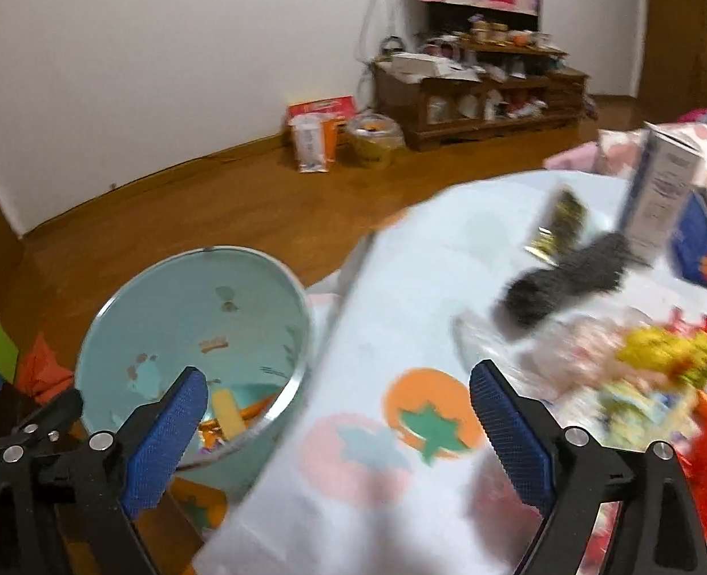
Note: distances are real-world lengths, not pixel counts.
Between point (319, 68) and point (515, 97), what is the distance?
115.3 cm

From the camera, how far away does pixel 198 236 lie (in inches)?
53.49

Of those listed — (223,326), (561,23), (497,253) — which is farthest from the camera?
(561,23)

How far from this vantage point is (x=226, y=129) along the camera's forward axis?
1697 millimetres

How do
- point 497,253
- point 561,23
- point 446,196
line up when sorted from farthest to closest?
point 561,23 → point 446,196 → point 497,253

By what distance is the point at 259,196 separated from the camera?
59.80 inches

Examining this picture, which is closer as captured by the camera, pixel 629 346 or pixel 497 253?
pixel 629 346

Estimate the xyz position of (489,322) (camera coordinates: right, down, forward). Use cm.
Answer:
(9.7, 2.5, 23.7)

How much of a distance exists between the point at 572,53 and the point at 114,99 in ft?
10.879

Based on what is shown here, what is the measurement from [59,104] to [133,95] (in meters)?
0.441

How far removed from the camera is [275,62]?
1533 mm

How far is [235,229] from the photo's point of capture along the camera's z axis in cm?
136.6

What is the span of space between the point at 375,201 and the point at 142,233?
1.076 metres

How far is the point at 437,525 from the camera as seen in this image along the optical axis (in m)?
0.149

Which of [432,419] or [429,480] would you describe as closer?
[429,480]

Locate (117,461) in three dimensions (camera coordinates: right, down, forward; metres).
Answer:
(-0.053, 0.041, 0.060)

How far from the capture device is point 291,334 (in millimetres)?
367

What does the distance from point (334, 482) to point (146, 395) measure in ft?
0.895

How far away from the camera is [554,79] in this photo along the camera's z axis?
5.456ft

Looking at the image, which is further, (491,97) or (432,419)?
(491,97)

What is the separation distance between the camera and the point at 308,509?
15.9cm

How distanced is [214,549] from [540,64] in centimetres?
250.0

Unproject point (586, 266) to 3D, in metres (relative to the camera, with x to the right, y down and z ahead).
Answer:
(0.174, -0.014, 0.220)
